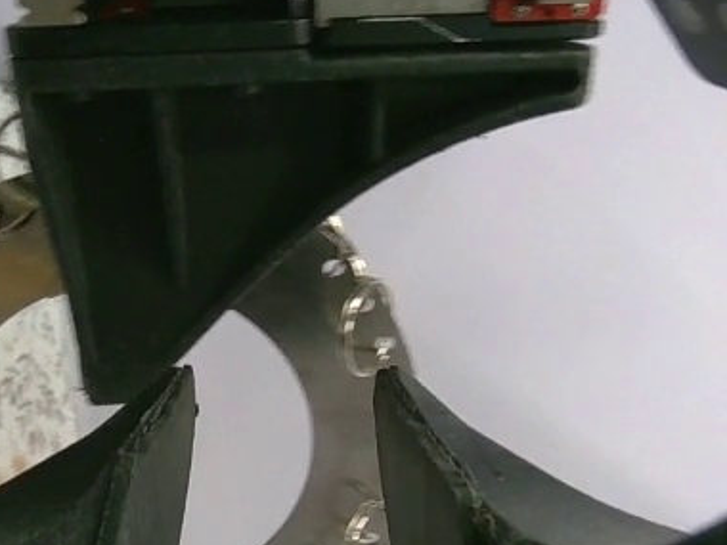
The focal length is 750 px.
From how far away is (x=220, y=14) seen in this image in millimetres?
118

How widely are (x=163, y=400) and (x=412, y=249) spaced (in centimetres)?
66.9

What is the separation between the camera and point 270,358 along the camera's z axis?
2.520 ft

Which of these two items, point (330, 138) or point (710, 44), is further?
point (710, 44)

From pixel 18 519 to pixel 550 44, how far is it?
0.108 m

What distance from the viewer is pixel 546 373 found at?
723mm

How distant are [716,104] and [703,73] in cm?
66.1

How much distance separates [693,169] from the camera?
0.753 m

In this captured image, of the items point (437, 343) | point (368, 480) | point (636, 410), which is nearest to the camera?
point (368, 480)

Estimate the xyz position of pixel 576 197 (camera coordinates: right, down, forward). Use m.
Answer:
(0.210, -0.074, 0.767)

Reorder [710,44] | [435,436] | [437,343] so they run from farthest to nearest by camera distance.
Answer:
[437,343] → [710,44] → [435,436]

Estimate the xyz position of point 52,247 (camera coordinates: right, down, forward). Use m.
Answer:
(-0.060, -0.005, 0.140)

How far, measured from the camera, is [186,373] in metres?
0.137

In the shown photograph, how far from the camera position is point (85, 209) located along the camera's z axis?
140 millimetres

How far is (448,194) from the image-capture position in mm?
791

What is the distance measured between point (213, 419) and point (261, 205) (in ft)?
2.130

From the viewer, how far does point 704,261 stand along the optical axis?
727 millimetres

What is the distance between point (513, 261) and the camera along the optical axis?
759mm

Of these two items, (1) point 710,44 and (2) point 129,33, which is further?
(1) point 710,44

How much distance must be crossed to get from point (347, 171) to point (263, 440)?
63.8 cm

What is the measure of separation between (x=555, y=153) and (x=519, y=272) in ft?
0.428

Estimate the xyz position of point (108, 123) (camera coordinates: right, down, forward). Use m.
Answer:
(-0.046, -0.027, 0.133)

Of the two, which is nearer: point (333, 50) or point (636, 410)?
point (333, 50)
